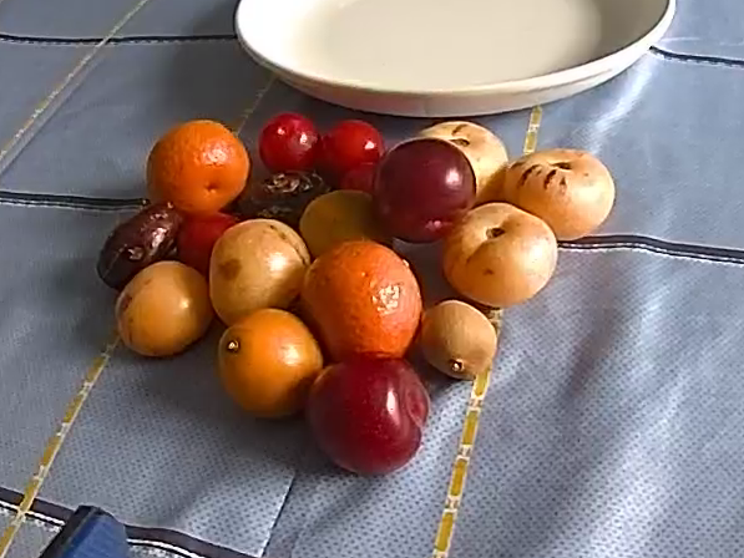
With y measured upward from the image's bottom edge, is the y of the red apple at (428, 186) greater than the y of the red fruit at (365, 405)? Yes
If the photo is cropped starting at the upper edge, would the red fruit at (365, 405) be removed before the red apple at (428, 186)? No
